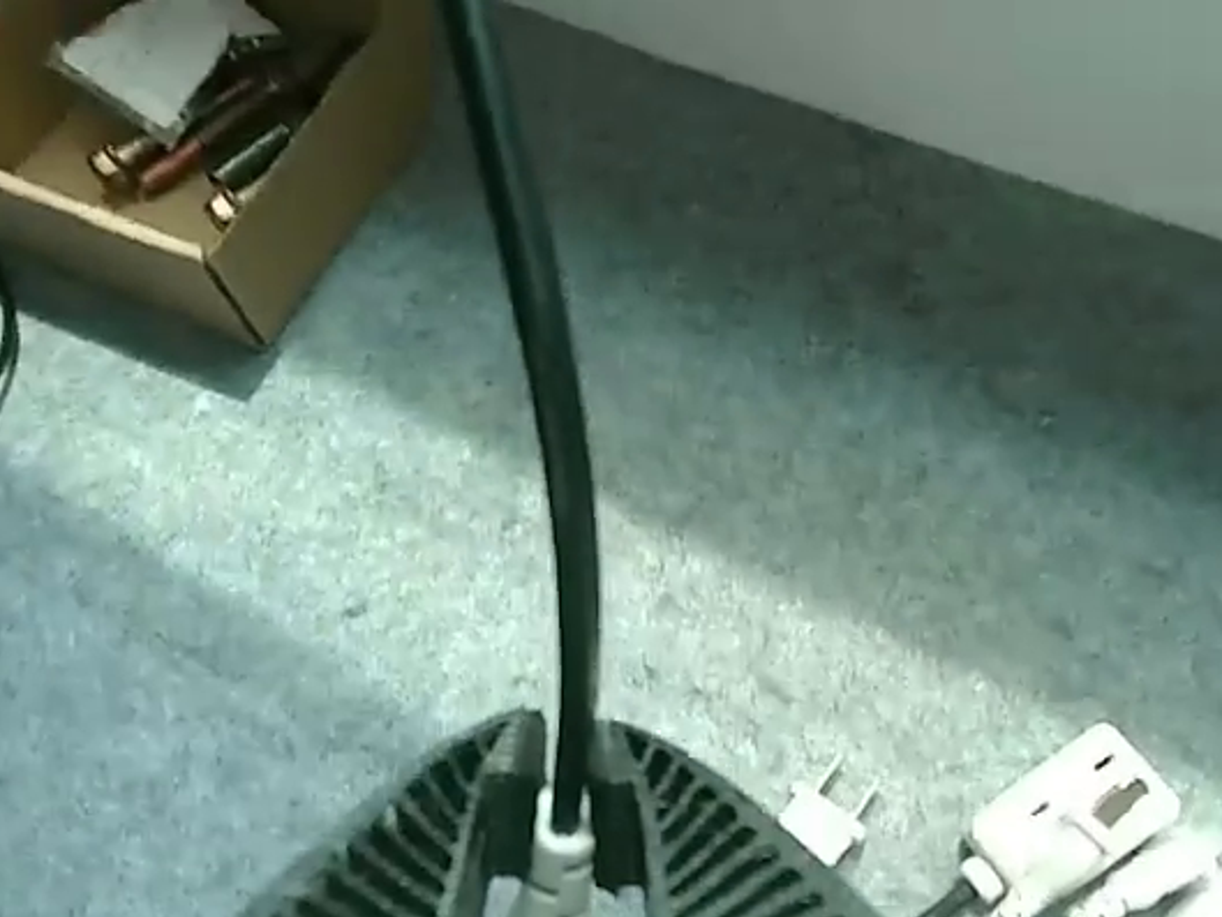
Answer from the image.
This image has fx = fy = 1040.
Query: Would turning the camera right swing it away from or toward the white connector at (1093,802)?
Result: toward
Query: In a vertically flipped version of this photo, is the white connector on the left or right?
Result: right
